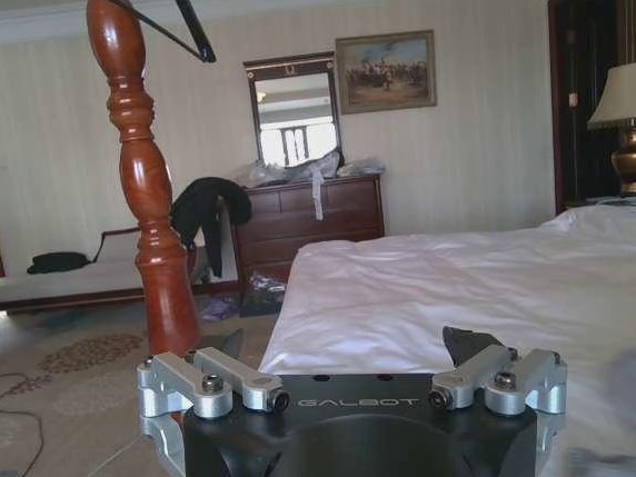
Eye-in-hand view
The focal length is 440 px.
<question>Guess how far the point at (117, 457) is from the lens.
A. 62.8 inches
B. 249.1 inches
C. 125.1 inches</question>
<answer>A.</answer>
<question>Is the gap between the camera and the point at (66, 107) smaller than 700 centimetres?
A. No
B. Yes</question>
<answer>B.</answer>
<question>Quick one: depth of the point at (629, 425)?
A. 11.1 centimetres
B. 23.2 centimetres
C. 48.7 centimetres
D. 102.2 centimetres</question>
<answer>C.</answer>
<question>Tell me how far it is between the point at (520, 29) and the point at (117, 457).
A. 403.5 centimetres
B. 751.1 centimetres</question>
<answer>A.</answer>
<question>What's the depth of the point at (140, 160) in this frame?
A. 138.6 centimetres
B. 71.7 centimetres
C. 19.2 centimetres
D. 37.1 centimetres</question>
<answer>B.</answer>
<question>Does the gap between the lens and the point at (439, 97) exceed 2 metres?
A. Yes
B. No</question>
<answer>A.</answer>
